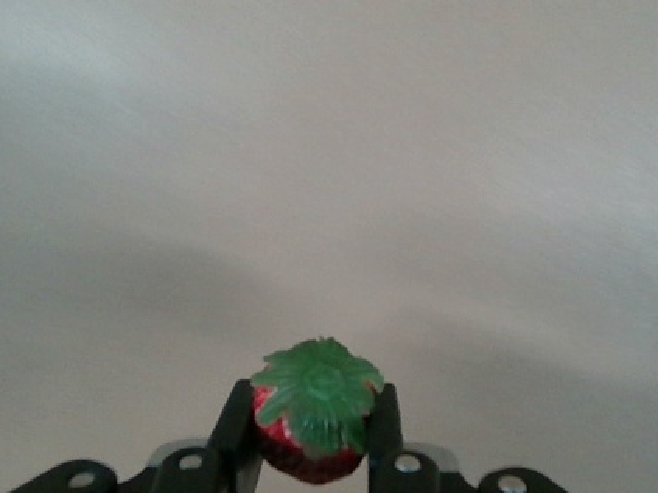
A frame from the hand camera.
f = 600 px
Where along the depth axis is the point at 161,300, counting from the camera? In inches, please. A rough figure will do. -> Looks like 10 in.
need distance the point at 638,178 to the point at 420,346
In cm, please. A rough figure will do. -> I'd say 12 cm.
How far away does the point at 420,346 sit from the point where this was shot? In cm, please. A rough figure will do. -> I'd say 26 cm.
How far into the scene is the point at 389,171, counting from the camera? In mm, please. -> It's 251 mm away.
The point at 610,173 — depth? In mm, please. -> Around 245 mm.
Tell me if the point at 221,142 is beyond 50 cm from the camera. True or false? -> False
